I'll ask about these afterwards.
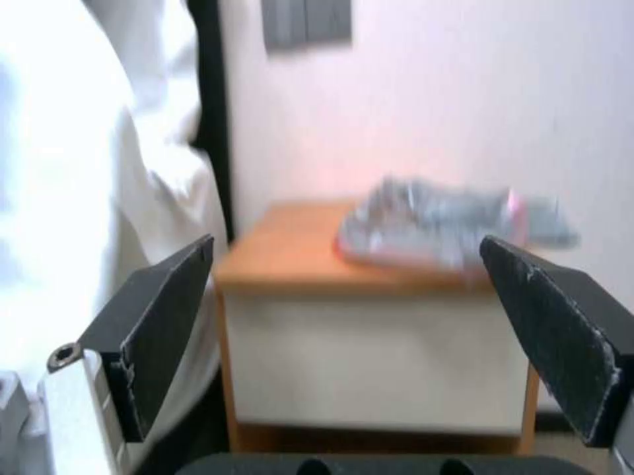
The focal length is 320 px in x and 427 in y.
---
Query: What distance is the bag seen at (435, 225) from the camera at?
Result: Roughly 39.2 cm from the viewpoint.
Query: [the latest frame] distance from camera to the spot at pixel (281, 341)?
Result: 39.8 cm, roughly.
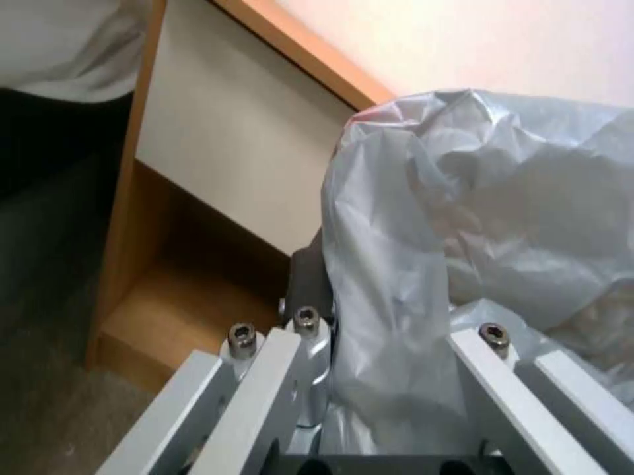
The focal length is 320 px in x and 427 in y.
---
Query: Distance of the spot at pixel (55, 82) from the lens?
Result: About 29.2 cm.
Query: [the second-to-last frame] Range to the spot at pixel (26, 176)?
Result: I'd estimate 12.7 cm.
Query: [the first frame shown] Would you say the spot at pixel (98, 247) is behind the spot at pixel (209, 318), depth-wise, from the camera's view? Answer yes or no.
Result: No.
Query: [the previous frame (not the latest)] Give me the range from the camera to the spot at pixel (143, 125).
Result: Close to 47.4 cm.
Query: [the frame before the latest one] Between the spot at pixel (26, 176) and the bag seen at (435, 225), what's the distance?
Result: I'd say 37.2 cm.
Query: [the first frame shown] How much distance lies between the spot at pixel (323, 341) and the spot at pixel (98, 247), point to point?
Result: approx 29.5 cm
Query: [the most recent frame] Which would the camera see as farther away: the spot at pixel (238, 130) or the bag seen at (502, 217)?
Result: The more distant is the spot at pixel (238, 130).
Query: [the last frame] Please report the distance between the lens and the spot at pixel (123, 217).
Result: The camera is 38.1 cm from the spot at pixel (123, 217).
